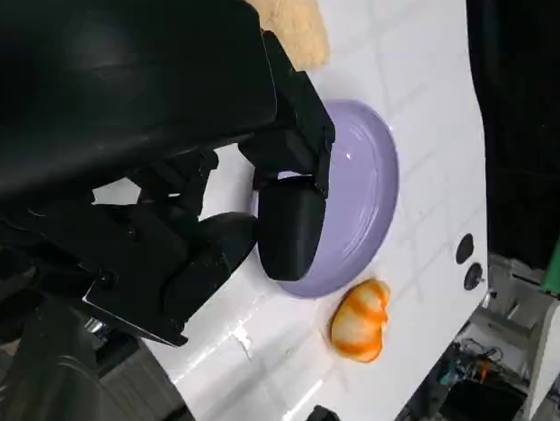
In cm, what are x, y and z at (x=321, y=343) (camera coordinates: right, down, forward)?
(5.0, 16.1, 42.6)

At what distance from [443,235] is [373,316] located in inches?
8.50

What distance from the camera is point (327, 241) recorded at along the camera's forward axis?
1.238 ft

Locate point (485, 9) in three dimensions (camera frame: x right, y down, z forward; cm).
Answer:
(38.7, -38.0, 65.8)

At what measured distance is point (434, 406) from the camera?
1137mm

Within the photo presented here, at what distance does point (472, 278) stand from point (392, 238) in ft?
0.961

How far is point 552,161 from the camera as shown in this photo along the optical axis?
0.718m

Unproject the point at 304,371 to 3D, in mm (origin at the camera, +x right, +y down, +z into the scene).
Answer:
(29, 192, 419)

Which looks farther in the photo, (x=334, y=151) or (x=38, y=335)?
(x=38, y=335)

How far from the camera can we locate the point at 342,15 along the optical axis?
1.066ft

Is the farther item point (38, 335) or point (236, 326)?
point (38, 335)

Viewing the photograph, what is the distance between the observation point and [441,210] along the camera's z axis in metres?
0.526

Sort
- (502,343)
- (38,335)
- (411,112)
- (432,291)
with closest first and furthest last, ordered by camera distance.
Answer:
(411,112) < (38,335) < (432,291) < (502,343)

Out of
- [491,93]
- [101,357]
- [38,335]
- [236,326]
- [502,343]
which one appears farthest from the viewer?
[502,343]

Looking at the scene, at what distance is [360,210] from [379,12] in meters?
0.205

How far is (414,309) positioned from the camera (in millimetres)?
551

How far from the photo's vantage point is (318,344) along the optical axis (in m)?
0.424

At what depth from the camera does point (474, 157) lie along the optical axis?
0.547 metres

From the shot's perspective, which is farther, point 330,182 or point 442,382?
point 442,382

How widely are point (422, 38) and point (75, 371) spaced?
57.0 cm

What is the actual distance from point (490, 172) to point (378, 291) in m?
0.568

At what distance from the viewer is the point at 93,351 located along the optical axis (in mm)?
496

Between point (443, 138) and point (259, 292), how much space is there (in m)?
0.331
